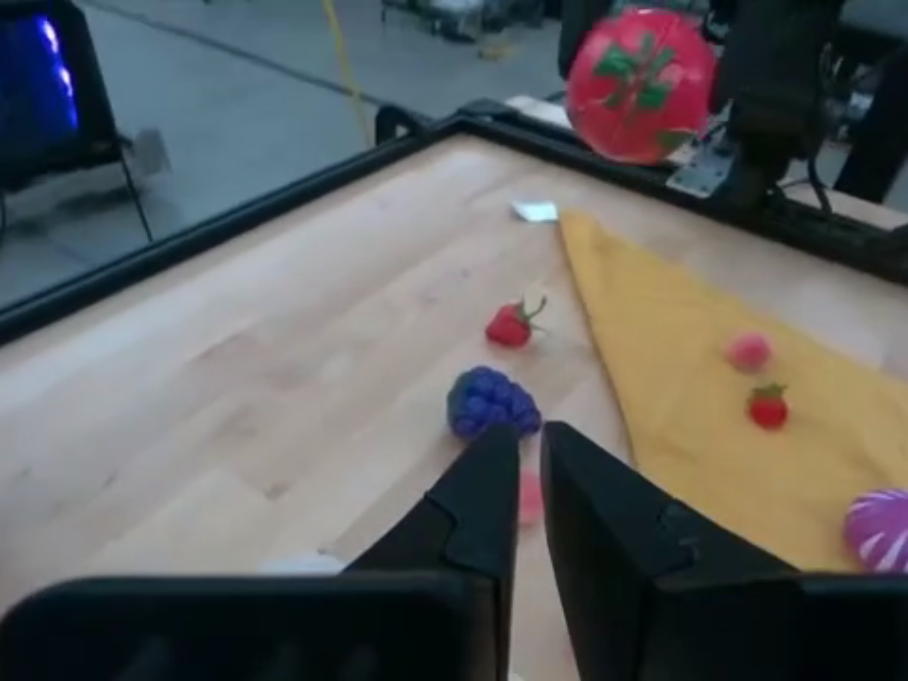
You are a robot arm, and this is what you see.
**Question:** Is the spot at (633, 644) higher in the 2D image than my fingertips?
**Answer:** No.

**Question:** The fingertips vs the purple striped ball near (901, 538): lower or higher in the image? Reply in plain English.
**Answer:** In the image, the fingertips appear higher than the purple striped ball near (901, 538).

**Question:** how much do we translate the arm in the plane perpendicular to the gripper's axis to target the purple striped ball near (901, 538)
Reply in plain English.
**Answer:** Approximately 21.8 cm to the right and 15.4 cm down.

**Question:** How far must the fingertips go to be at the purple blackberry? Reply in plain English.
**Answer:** Around 27.0 cm, I'd say.

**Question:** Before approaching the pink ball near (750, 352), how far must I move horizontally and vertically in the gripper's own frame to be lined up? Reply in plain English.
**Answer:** To line the gripper up with the pink ball near (750, 352) in its own frame, it should move 19.8 cm to the right and 10.9 cm down.

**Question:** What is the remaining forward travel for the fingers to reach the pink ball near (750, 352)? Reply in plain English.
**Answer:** 34.1 cm along the approach axis.

